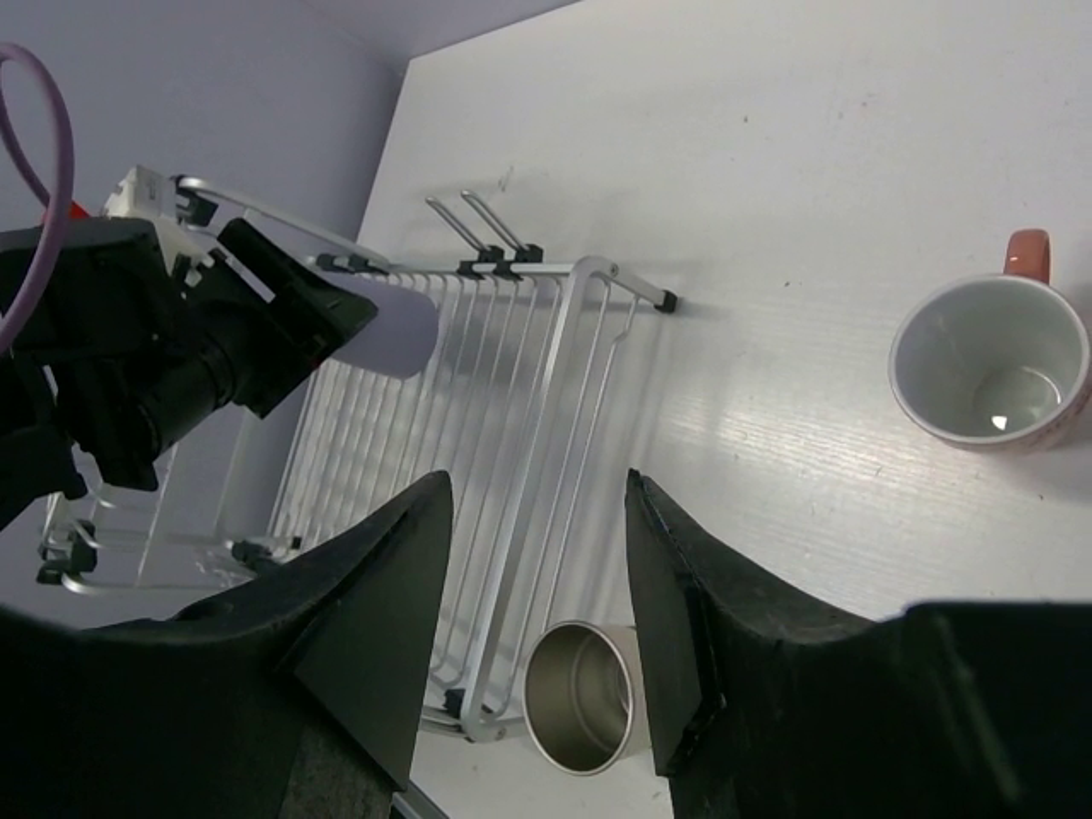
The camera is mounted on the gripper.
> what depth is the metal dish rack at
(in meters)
About 0.558 metres.
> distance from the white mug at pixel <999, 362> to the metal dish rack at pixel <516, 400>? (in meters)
About 0.345 metres.
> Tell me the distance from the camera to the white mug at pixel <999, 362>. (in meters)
About 0.313 metres.
